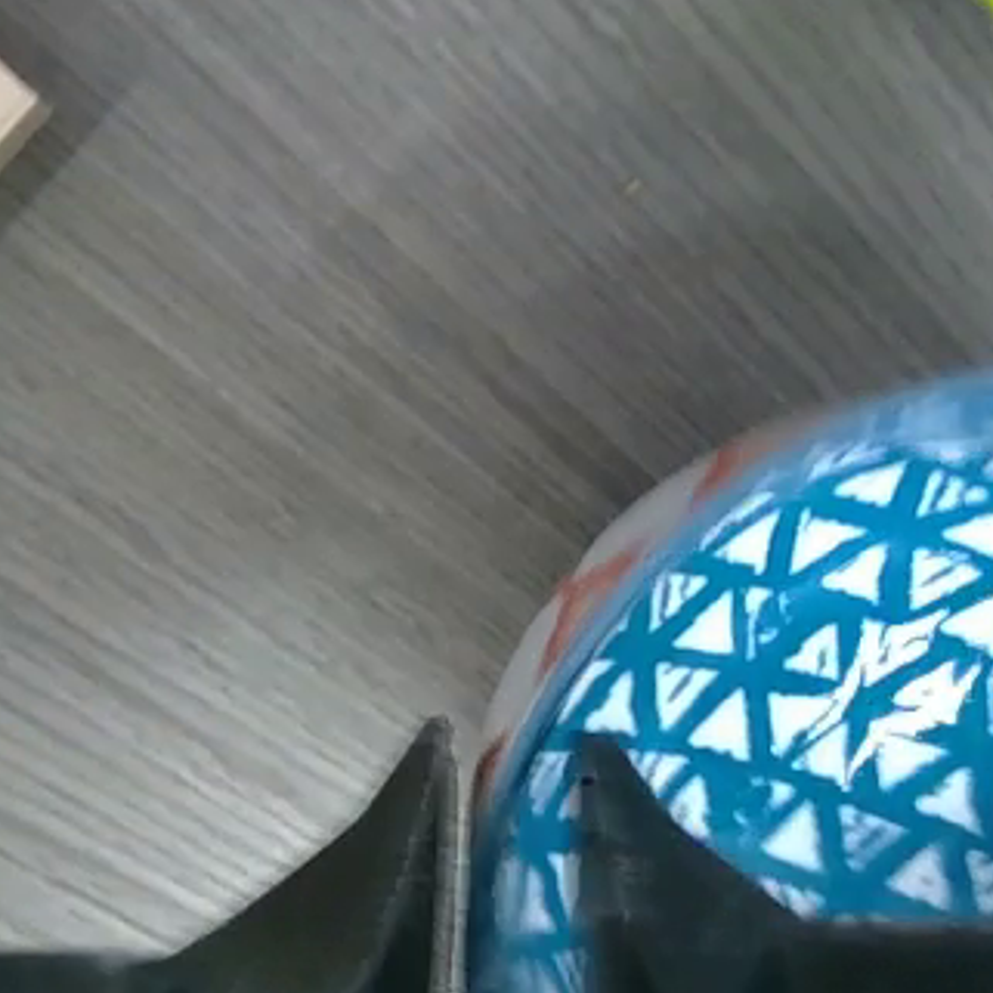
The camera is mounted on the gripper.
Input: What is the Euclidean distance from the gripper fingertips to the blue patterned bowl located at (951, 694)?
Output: About 6.4 centimeters.
